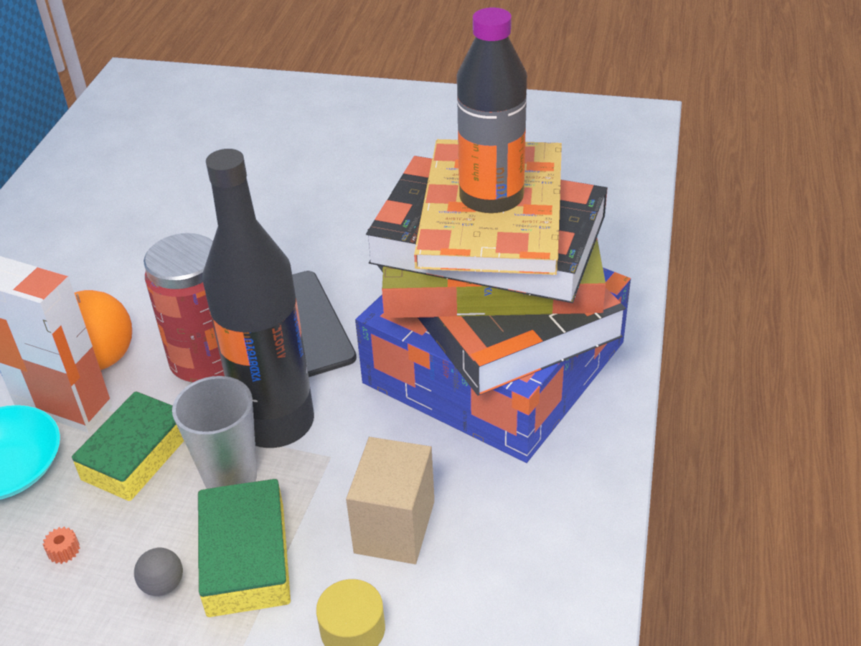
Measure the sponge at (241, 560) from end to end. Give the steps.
Actual span ≈ 11.2 cm
Edges: (235, 484), (245, 611)
Span in pixels = √((245 − 235)² + (611 − 484)²) = 127 px
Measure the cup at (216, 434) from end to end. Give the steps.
Actual span ≈ 9.6 cm
Edges: (208, 378), (224, 485)
Span in pixels = √((224 − 208)² + (485 − 378)²) = 108 px
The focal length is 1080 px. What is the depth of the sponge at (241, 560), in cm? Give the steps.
Depth = focal length × actual span ÷ span in pixels = 1080 × 11.2 ÷ 127 = 95.2 cm
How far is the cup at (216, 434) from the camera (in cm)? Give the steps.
Depth = focal length × actual span ÷ span in pixels = 1080 × 9.6 ÷ 108 = 96.0 cm
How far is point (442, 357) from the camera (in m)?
0.982
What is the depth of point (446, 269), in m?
0.911
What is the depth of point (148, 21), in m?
3.007
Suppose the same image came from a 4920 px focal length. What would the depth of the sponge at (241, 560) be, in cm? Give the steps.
Depth = focal length × actual span ÷ span in pixels = 4920 × 11.2 ÷ 127 = 433.9 cm
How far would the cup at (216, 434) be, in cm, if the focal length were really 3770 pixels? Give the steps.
Depth = focal length × actual span ÷ span in pixels = 3770 × 9.6 ÷ 108 = 335.1 cm
